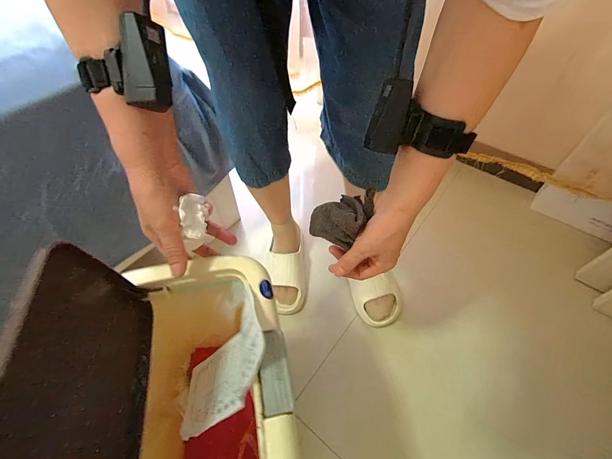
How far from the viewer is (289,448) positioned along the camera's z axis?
0.770 ft

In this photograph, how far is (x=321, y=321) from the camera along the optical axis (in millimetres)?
640

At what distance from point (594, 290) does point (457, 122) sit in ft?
2.368

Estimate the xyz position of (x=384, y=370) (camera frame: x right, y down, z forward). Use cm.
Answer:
(16.3, 29.3, 60.3)

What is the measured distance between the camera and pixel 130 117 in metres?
0.263

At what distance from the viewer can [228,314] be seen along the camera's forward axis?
0.391m

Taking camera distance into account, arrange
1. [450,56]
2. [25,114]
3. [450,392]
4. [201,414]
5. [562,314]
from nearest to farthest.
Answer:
[450,56] → [201,414] → [25,114] → [450,392] → [562,314]

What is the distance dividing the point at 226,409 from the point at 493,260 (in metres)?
0.919

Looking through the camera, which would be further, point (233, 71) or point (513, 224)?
point (513, 224)

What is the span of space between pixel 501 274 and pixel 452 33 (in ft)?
2.725

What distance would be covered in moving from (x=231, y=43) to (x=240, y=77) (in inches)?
1.65

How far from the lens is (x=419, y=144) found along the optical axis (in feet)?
0.959

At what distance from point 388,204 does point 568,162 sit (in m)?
0.760

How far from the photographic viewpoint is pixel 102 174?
48.8 centimetres

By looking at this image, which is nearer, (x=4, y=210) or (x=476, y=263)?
(x=4, y=210)

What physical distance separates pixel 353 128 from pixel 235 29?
22.9cm

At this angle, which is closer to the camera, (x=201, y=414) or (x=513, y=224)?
(x=201, y=414)

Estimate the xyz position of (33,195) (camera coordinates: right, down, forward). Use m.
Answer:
(-0.388, -0.049, 0.414)

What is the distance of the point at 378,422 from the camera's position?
553 mm

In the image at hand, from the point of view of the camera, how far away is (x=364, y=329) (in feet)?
2.129

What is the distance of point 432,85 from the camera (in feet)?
0.901

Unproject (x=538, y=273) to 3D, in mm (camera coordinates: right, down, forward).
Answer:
(649, 124, 813)

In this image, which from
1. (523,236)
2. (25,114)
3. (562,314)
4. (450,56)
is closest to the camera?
(450,56)
